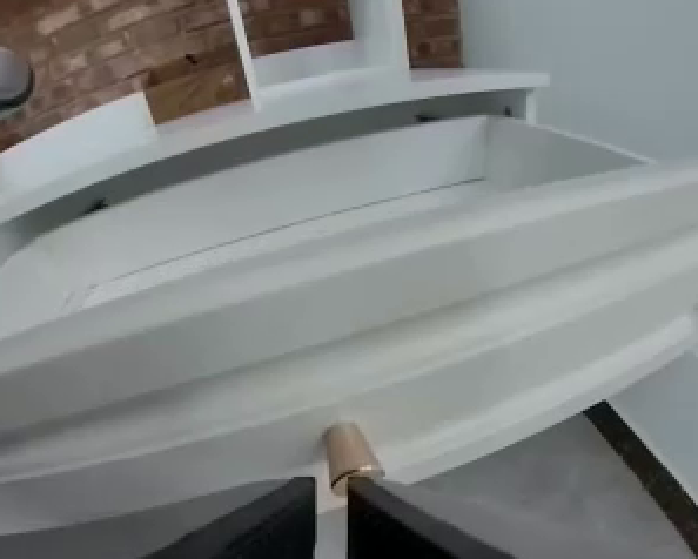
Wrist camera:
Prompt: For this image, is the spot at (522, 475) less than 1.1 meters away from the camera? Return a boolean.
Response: true

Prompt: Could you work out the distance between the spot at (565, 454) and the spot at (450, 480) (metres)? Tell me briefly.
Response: Straight line: 0.280 meters.

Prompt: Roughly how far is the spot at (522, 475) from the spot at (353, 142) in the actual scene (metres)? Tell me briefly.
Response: I'd say 0.773 meters.

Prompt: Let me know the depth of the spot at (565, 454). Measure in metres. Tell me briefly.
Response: I'd say 0.701 meters.

